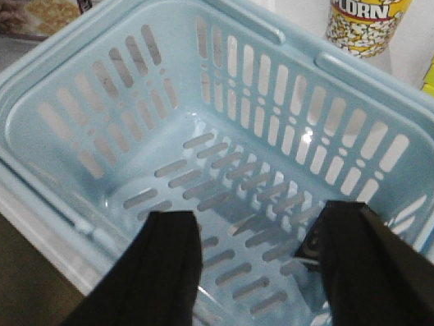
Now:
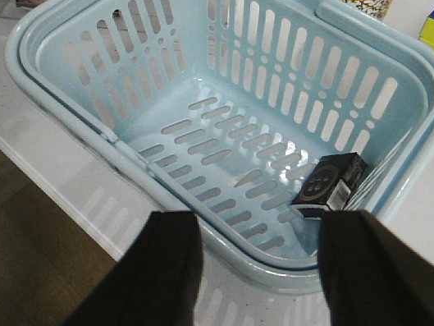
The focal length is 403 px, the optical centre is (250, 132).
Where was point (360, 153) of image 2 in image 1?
[368, 201]
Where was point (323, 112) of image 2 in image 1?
[327, 156]
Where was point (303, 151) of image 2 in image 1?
[306, 193]
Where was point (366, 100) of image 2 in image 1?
[374, 152]
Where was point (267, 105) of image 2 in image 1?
[267, 143]
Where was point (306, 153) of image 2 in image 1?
[310, 195]
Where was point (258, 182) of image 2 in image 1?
[259, 229]
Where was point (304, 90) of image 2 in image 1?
[306, 134]
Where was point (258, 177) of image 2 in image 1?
[259, 223]
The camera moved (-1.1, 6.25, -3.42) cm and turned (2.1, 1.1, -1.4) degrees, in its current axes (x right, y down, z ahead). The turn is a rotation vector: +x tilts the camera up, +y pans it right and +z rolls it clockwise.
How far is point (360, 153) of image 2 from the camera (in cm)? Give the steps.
In image 1: (368, 201)
Lens distortion: small
Corrected for the turn = (368, 201) rotated by (-2.1, -1.1, 1.4) degrees = (359, 219)
Shift in y = 219 − 153 = 66 px
Pixels from centre = 219 − 132 = 87 px
Depth = (focal length × move down − pixels from centre × move ahead) / shift = (403 × 6.25 − 87 × (-3.42)) / 66 = (2518.75 − (-297.54)) / 66 = 2816.29 / 66 = 42.7 cm
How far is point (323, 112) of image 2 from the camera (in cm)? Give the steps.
In image 1: (327, 156)
Lens distortion: small
Corrected for the turn = (327, 156) rotated by (-2.1, -1.1, 1.4) degrees = (318, 173)
Shift in y = 173 − 112 = 61 px
Pixels from centre = 173 − 132 = 41 px
Depth = (focal length × move down − pixels from centre × move ahead) / shift = (403 × 6.25 − 41 × (-3.42)) / 61 = (2518.75 − (-140.22)) / 61 = 2658.97 / 61 = 43.6 cm
